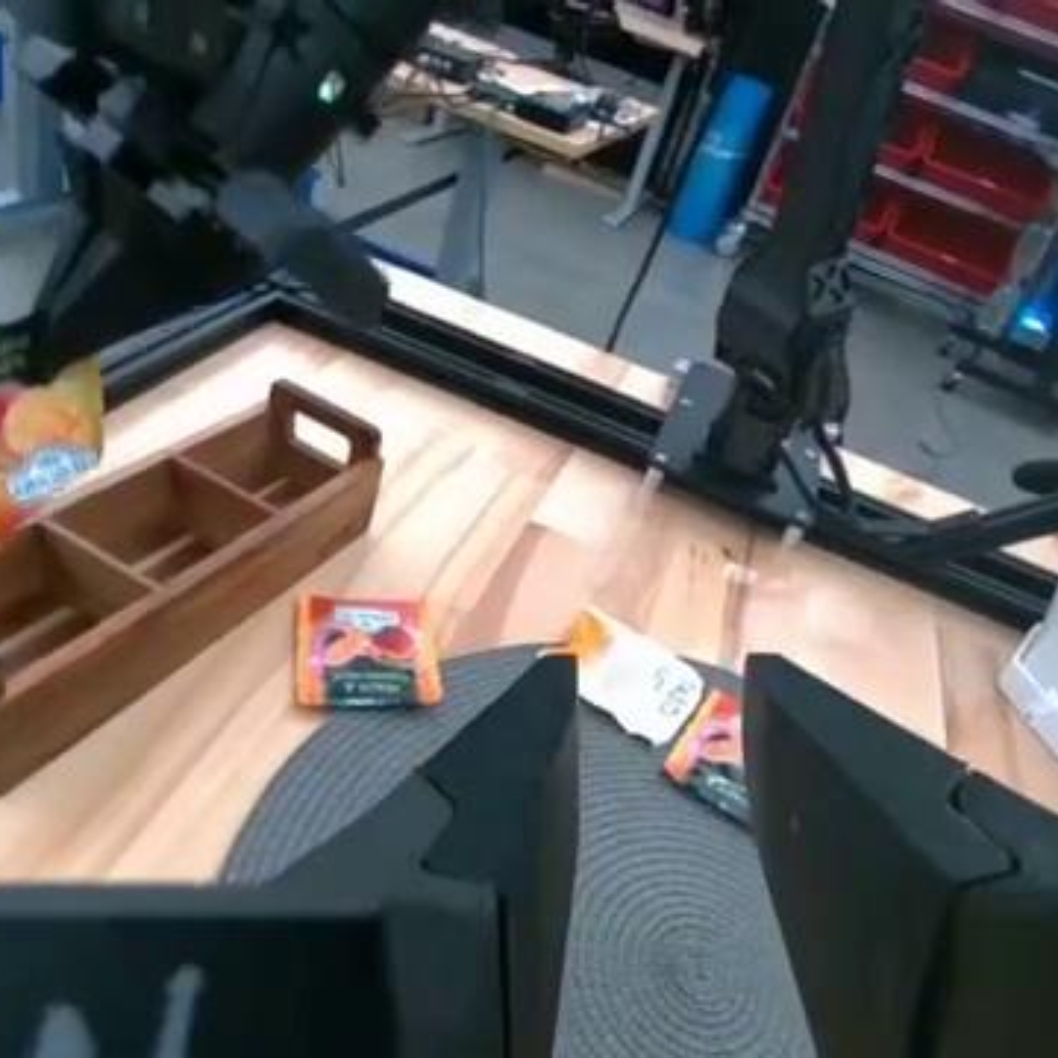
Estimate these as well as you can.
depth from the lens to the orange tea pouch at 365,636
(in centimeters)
46.6 centimeters
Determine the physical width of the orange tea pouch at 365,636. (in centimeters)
6.6 centimeters
